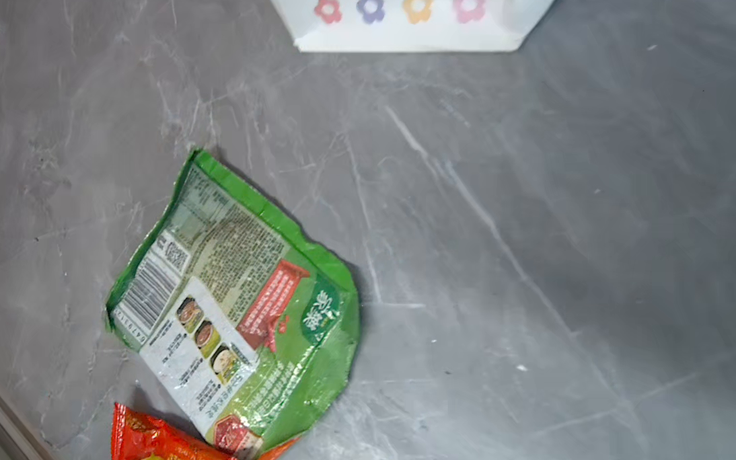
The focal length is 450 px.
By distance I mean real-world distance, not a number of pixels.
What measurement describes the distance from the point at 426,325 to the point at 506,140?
0.267 ft

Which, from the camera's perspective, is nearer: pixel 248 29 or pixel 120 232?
pixel 248 29

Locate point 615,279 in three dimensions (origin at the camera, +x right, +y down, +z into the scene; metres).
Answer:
(0.090, 0.018, 0.180)

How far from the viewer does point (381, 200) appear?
219 millimetres

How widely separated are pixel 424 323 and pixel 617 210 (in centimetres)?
8.4

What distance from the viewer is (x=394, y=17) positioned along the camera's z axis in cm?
21.4

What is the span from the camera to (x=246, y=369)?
0.743 feet

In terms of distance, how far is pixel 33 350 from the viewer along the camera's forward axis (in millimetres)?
316

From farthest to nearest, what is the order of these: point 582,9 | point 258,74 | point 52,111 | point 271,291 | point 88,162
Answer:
point 52,111 → point 88,162 → point 258,74 → point 271,291 → point 582,9

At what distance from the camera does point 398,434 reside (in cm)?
20.2

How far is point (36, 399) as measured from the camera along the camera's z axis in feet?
1.009

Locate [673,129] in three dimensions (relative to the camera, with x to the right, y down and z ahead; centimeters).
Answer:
(10.8, -3.3, 18.0)

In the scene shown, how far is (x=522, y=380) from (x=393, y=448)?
6.4 cm

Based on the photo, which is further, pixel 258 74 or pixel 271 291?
pixel 258 74

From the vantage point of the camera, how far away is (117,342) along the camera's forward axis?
0.280 m

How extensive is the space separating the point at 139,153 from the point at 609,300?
0.278 m

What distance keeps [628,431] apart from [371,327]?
104 millimetres

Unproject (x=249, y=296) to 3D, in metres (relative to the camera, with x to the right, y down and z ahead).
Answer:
(-0.063, 0.033, 0.232)

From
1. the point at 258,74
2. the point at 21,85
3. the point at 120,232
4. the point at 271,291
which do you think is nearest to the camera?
the point at 271,291

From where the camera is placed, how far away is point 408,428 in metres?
0.201

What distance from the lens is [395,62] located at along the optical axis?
225 mm

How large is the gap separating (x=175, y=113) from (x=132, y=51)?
0.219 ft

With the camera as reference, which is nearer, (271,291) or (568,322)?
(568,322)
